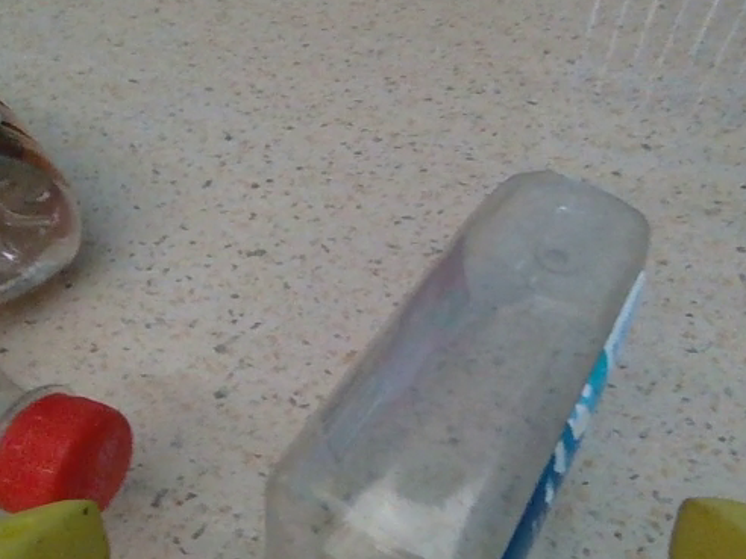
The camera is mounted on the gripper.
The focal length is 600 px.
forward fingertip travel left to the blue label @ (546, 490) (centimeters): 3
the blue label @ (546, 490) L-R distance from jaws (centimeters): right 3
